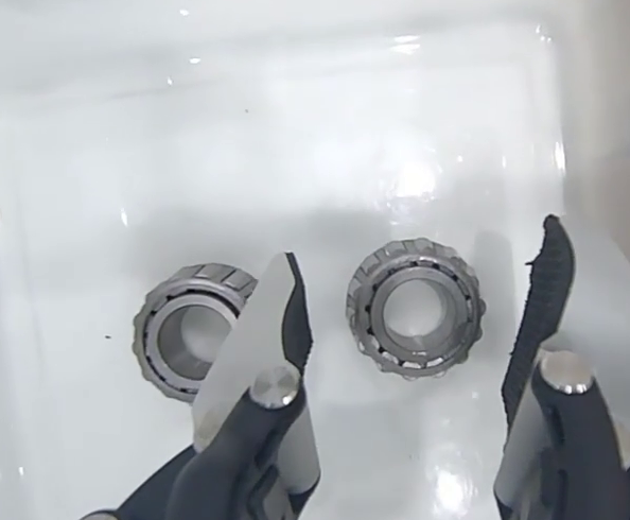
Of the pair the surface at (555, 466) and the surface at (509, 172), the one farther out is the surface at (509, 172).
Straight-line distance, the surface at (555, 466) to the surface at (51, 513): 156 millimetres.
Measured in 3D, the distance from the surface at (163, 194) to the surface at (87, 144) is 26 millimetres.
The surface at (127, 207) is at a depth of 155 millimetres.
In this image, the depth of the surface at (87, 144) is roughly 155 millimetres.
